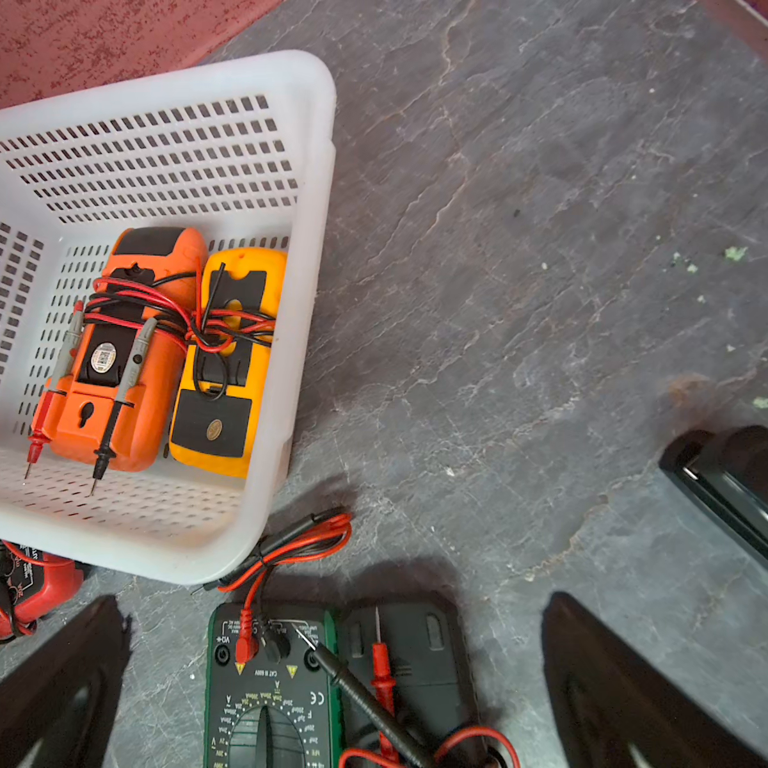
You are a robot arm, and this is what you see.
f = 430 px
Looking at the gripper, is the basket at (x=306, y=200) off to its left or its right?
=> left
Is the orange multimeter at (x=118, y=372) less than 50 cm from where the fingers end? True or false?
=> true
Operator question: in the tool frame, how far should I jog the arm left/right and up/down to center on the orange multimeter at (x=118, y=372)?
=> 14.2 cm left; 3.9 cm down
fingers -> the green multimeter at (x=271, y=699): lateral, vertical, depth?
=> 3.2 cm left; 17.0 cm down; 7.7 cm forward
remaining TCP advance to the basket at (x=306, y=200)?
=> ~15.8 cm
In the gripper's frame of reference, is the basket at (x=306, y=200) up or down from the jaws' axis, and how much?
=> 6.6 cm up
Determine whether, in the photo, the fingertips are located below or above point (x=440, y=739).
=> above
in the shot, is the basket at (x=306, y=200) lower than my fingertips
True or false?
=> false
